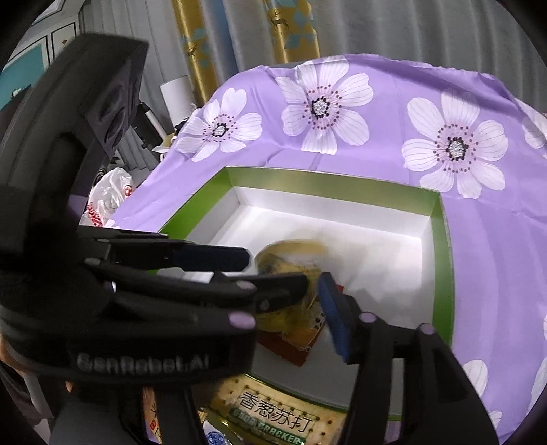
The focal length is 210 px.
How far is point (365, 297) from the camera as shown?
179mm

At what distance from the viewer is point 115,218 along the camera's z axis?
1.211 feet

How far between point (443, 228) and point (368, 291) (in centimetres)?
9.4

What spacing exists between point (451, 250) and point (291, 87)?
41.8 cm

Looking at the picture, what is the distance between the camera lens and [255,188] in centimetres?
27.9

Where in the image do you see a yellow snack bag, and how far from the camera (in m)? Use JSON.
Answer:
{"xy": [291, 260], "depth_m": 0.132}

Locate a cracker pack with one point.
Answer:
(274, 411)

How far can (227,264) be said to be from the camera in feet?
0.474

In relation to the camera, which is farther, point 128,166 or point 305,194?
point 128,166

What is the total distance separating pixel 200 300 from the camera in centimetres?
6.1

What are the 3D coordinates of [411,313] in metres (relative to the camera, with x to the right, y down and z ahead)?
(0.128, 0.084, 0.153)

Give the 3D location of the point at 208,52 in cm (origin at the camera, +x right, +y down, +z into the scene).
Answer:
(-34.3, -88.6, 77.8)

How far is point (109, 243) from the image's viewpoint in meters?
0.086

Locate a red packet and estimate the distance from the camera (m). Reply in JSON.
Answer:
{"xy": [291, 353], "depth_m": 0.146}

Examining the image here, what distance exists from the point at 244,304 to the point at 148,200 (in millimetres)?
419

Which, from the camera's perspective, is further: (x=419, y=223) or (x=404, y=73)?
(x=404, y=73)

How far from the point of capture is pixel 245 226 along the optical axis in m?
0.284

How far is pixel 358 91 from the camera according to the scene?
33.7 cm

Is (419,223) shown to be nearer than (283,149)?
Yes

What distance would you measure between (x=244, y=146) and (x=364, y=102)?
0.302m
